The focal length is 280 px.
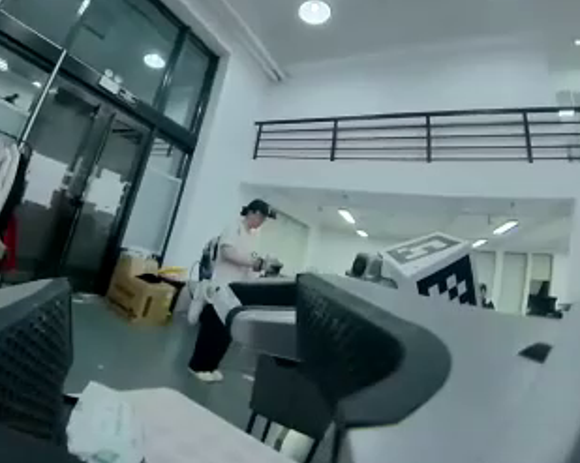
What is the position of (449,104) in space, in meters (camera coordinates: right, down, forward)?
(2.933, -2.005, 4.744)

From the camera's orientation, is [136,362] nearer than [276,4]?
Yes

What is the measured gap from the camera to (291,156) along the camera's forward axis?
18.131ft

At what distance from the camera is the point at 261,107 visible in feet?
19.567

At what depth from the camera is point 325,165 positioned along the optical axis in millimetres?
5270

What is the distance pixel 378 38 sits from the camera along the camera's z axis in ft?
17.537

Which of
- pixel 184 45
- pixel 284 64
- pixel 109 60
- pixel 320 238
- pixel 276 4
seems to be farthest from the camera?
pixel 320 238

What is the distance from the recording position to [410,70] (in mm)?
5115

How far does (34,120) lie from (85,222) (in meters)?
1.459

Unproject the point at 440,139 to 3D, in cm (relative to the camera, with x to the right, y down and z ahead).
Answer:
(257.6, -136.8, 469.9)

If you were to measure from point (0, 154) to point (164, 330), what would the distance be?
2.708m

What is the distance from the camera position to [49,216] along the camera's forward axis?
2.570 meters

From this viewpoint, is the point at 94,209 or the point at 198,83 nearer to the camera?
the point at 94,209

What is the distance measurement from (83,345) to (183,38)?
475.4cm

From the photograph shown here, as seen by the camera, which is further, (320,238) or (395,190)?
(320,238)

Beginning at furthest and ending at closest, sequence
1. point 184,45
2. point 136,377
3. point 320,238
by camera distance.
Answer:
point 320,238
point 184,45
point 136,377

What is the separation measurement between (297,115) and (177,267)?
3777 millimetres

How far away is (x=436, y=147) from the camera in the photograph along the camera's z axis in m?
4.694

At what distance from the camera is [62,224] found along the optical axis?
2.754m

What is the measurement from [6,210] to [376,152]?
5.315 meters

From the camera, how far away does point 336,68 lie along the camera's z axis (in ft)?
18.482

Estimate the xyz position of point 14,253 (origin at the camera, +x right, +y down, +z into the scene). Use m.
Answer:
(-2.471, 0.409, 1.913)

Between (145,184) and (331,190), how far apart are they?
3164 millimetres
